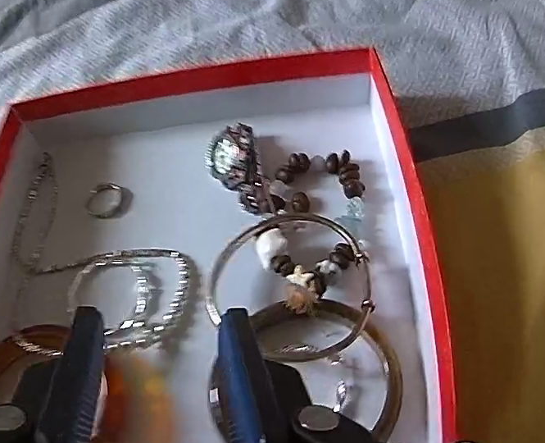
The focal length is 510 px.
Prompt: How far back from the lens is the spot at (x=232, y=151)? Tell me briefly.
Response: Depth: 25.4 centimetres.

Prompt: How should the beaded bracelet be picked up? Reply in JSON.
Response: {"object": "beaded bracelet", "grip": "gentle pinch on a few beads", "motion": "lift slowly", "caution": "free it from the overlapping bangle first and avoid pulling the string"}

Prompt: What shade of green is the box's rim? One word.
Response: Red

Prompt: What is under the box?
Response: Patterned fabric

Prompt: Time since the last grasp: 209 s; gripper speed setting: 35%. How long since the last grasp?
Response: It has been 209 s since the last grasp.

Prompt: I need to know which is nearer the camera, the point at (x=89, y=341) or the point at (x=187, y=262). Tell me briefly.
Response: The nearer one is the point at (x=89, y=341).

